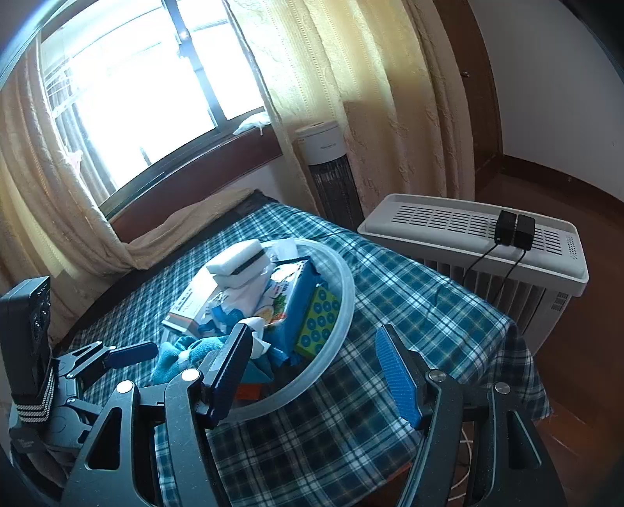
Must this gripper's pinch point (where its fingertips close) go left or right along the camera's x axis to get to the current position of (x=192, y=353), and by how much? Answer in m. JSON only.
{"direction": "left", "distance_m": 0.087}

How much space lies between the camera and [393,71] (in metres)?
0.598

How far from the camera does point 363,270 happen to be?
0.259m

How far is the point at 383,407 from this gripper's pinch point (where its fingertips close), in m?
0.082

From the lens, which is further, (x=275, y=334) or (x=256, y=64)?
(x=256, y=64)

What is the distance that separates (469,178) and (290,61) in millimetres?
994

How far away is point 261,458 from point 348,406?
0.267ft

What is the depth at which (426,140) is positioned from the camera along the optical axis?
0.802 metres

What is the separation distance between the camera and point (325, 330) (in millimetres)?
200

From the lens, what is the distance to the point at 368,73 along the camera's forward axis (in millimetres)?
598

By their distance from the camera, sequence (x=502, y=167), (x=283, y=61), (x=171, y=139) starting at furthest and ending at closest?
1. (x=502, y=167)
2. (x=171, y=139)
3. (x=283, y=61)

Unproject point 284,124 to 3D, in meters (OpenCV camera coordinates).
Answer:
(-0.071, -0.360, 0.540)

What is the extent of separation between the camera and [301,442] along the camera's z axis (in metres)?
0.142

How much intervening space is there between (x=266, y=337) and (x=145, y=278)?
0.484 meters

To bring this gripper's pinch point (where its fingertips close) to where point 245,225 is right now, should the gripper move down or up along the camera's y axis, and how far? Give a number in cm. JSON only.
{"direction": "up", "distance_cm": 11.7}

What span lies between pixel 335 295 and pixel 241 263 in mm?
94

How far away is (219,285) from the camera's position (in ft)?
0.774

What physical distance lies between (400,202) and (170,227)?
23.91 inches

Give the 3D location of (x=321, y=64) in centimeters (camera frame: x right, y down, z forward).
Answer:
(2.6, -54.7, 48.8)

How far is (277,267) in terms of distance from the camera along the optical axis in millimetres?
241

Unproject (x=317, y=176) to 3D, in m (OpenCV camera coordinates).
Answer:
(0.013, -0.240, 0.628)

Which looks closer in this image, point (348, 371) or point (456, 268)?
point (348, 371)

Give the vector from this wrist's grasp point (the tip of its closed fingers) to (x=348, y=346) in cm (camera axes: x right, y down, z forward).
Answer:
(3.0, 3.4, 6.7)

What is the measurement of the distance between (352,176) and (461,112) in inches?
29.09

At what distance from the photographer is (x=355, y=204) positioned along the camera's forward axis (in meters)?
0.695

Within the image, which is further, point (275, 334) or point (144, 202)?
point (144, 202)

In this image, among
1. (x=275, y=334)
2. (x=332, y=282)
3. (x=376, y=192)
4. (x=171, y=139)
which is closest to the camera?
(x=275, y=334)
